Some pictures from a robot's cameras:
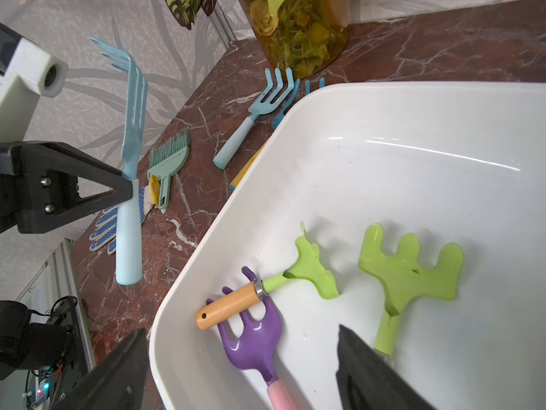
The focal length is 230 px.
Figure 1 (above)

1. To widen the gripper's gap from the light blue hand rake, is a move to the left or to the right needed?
right
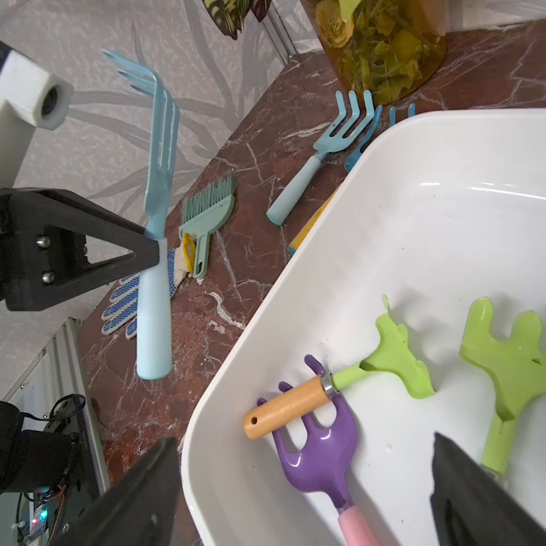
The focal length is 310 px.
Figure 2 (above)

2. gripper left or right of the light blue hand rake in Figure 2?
right
